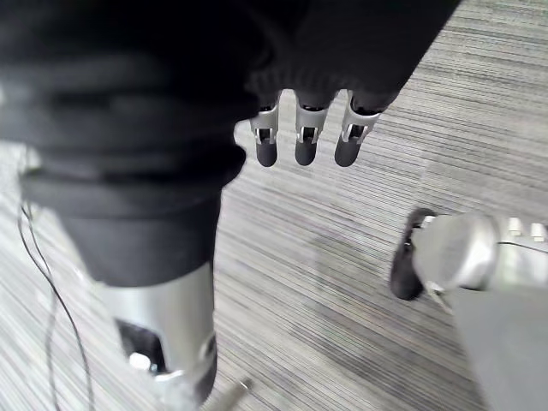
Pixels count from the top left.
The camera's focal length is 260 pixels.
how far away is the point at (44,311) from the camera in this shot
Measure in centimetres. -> Estimated at 95.1cm.
